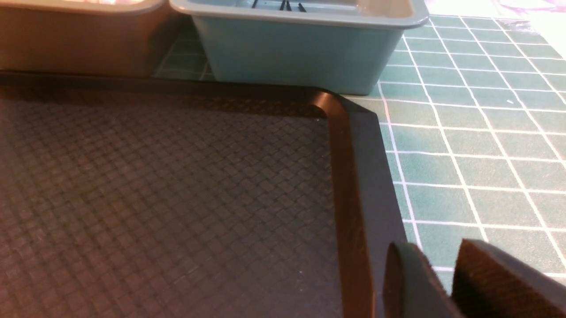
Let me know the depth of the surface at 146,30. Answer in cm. 37.6 centimeters
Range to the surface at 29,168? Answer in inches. 12.3 inches
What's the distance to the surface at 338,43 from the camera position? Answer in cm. 36.7 centimeters
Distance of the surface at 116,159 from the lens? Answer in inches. 12.7 inches
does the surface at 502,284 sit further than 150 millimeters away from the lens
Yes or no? no
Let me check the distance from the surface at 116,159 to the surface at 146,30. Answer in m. 0.132 meters
